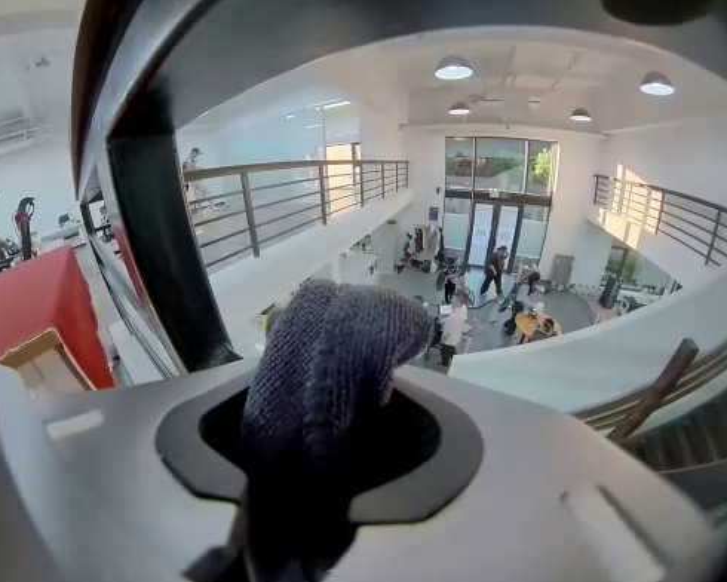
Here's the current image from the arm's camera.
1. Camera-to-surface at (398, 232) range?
24.6 feet
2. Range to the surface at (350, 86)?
9.2 feet
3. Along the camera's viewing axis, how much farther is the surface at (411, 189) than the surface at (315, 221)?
12.1 feet
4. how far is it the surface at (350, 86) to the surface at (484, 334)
18.6 feet
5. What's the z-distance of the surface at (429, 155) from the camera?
19.8 feet
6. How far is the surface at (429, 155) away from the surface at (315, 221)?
17.1 feet
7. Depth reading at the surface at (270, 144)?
15.2 feet
